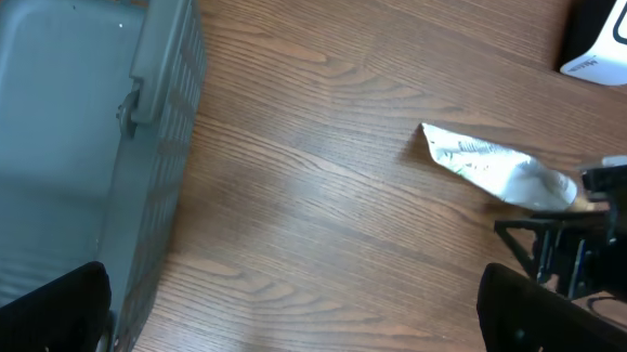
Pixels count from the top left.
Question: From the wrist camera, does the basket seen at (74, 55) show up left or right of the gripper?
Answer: Left.

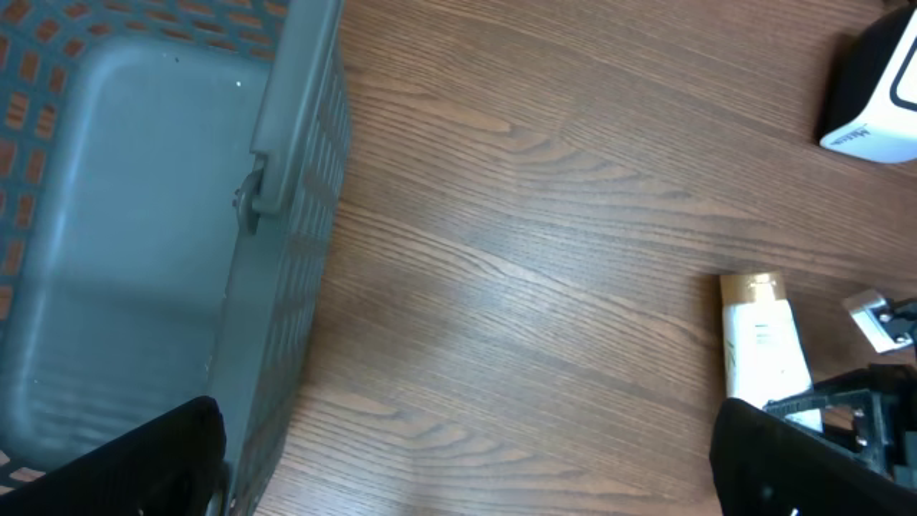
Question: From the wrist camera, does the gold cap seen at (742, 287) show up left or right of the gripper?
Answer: Right.

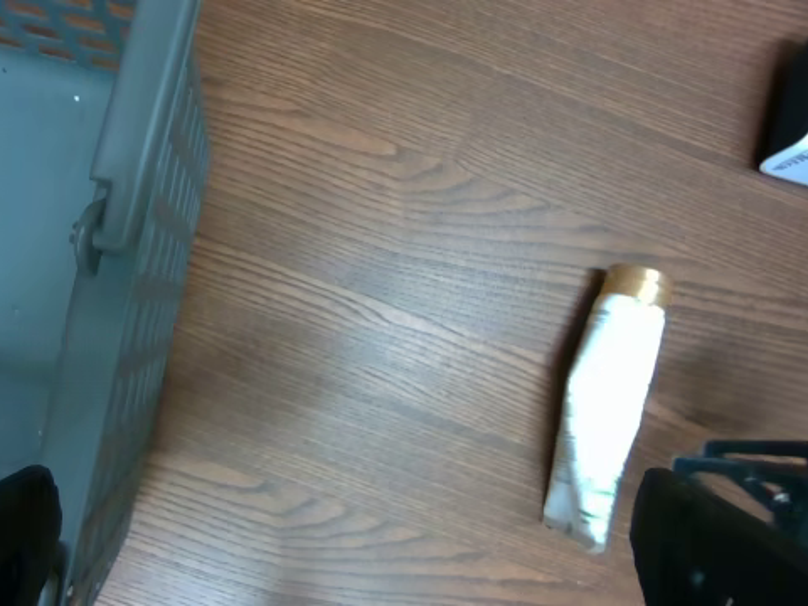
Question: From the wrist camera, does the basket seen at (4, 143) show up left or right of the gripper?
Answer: Left.

